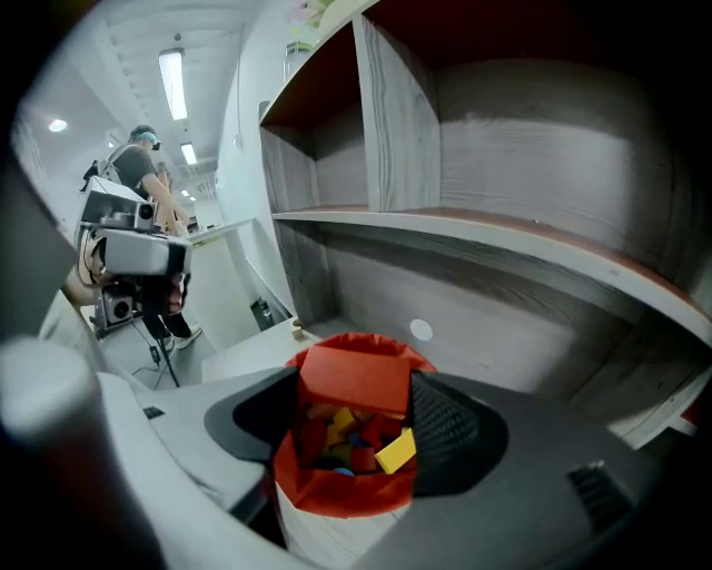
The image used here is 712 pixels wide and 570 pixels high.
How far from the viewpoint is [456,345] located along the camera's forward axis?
0.249 m

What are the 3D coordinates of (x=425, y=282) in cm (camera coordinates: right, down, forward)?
(11.4, 0.0, 25.9)

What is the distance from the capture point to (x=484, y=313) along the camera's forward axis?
197 mm

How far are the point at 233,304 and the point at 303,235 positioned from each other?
621 mm

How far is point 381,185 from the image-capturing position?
0.122 meters

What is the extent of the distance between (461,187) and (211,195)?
5013 millimetres

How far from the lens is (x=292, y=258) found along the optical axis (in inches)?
15.62

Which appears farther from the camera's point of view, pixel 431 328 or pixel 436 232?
pixel 431 328

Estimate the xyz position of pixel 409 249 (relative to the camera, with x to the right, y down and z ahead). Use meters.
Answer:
(0.088, -0.052, 0.259)

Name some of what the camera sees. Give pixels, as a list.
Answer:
- red container (335, 493)
- orange-red block (350, 377)

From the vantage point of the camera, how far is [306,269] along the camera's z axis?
431 mm

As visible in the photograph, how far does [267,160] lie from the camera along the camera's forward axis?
0.931 ft

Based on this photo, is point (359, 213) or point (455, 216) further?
point (359, 213)

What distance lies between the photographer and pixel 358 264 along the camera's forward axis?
368mm

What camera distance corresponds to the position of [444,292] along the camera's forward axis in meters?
0.238

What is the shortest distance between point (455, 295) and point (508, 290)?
0.248ft

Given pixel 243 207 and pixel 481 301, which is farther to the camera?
pixel 243 207

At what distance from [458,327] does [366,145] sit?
0.271 meters
